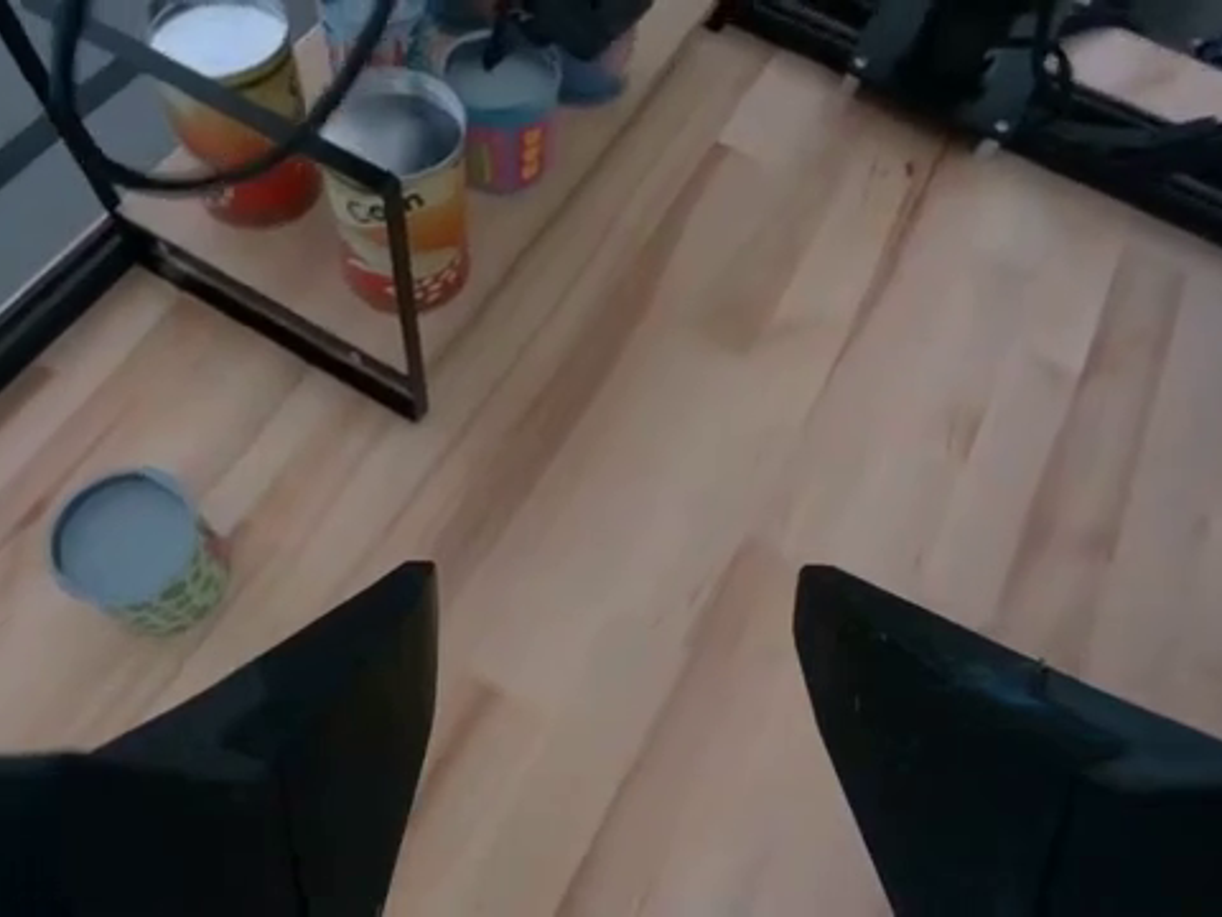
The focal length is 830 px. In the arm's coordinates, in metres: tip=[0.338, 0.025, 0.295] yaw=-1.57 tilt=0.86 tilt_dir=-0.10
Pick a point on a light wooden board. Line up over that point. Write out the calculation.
Light wooden board: at (859, 355)
Spot straight below the gripper: (505, 835)
Error right in the image ≈ 0.210 m
Error up in the image ≈ 0.270 m
Image right, in the arm's axes = (cos(yaw), sin(yaw)) = (cos(-1.57), sin(-1.57)) = (0.001, -1.000)
Image up, in the arm's axes = (-sin(yaw), cos(yaw)) = (1.000, 0.001)
Move = error right × image right + error up × image up = 0.210 × (0.001, -1.000) + 0.270 × (1.000, 0.001) = (0.270, -0.210) m
New position = tip + move = (0.338, 0.025) + (0.270, -0.210) = (0.608, -0.185) m
Distance to move = √(0.270² + (-0.210)²) = 0.342 m
Already lined up (within 0.02 m)? 0.342 ≥ 0.02, so no
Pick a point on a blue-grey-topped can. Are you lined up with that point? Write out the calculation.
Blue-grey-topped can: at (138, 559)
Spot straight below the gripper: (505, 835)
Error right in the image ≈ -0.167 m
Error up in the image ≈ 0.105 m
Image right, in the arm's axes = (cos(yaw), sin(yaw)) = (cos(-1.57), sin(-1.57)) = (0.001, -1.000)
Image up, in the arm's axes = (-sin(yaw), cos(yaw)) = (1.000, 0.001)
Move = error right × image right + error up × image up = -0.167 × (0.001, -1.000) + 0.105 × (1.000, 0.001) = (0.105, 0.167) m
New position = tip + move = (0.338, 0.025) + (0.105, 0.167) = (0.443, 0.192) m
Distance to move = √(0.105² + 0.167²) = 0.197 m
Lined up (within 0.02 m)? 0.197 ≥ 0.02, so no
